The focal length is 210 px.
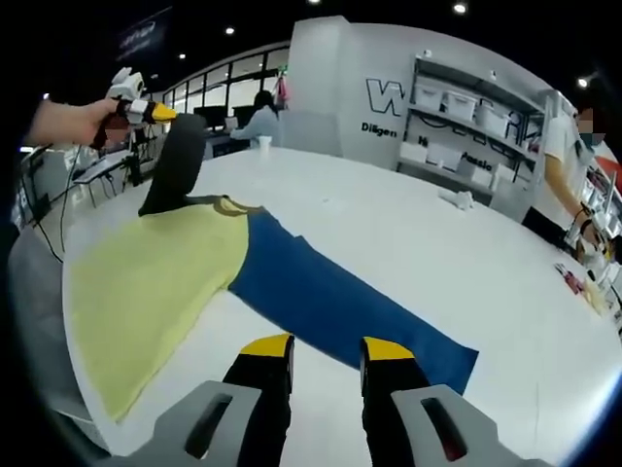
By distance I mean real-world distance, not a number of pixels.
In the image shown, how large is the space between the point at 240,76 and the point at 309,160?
4.124 m

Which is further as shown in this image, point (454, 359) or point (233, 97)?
point (233, 97)

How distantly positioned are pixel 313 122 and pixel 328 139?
0.163 metres

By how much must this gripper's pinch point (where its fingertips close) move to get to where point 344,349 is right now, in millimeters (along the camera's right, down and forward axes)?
(12, 53, 61)

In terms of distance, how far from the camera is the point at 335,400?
14.3 cm

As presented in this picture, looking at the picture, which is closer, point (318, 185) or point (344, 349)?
point (344, 349)

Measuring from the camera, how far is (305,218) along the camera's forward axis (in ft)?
1.339

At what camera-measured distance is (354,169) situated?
812mm

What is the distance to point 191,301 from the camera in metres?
0.205

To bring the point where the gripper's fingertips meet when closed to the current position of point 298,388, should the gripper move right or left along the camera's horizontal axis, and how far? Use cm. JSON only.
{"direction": "left", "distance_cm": 3.2}

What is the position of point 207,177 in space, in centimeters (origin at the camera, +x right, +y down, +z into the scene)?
(-38.4, -22.1, 59.1)

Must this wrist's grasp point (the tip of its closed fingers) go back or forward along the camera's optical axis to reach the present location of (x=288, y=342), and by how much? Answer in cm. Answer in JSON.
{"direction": "back", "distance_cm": 3.3}

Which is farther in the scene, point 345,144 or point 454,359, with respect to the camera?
point 345,144

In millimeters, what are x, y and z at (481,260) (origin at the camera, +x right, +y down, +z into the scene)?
(353, 37, 354)

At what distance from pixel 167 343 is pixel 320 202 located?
415 millimetres

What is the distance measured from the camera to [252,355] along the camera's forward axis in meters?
0.078

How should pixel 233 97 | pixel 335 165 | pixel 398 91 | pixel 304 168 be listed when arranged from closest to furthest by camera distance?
pixel 304 168 < pixel 335 165 < pixel 398 91 < pixel 233 97

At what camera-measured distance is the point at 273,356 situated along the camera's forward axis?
7.9cm

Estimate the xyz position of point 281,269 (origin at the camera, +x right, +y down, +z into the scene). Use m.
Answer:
(-0.055, 0.035, 0.275)

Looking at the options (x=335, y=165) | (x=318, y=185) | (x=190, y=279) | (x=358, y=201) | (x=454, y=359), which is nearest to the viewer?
(x=454, y=359)

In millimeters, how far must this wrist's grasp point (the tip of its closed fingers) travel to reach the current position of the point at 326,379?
78

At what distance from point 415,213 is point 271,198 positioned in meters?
0.369

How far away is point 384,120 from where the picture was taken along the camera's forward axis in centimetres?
213.3

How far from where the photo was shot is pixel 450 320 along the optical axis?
224mm

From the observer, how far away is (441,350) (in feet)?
0.607

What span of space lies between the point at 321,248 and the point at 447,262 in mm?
239

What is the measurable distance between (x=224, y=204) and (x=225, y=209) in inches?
0.90
